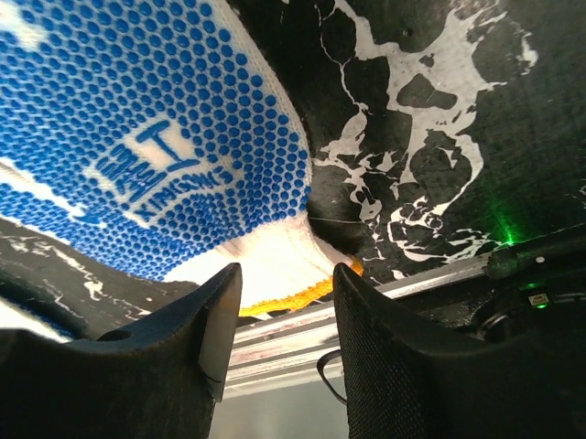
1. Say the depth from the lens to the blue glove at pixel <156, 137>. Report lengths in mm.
114mm
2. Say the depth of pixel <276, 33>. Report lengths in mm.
96mm
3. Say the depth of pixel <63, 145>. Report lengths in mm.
119mm
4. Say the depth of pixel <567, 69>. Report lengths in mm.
99mm
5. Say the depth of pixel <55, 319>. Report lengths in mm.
229mm
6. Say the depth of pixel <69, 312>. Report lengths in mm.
221mm
